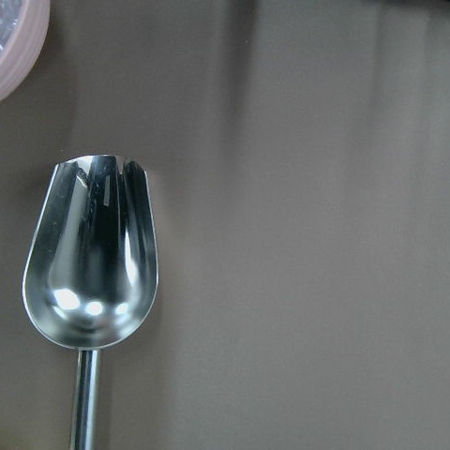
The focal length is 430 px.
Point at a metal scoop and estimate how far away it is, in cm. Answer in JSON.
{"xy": [89, 285], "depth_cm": 31.7}
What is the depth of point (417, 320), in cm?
35.9
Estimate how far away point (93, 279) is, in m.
0.318
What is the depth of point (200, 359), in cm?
35.6
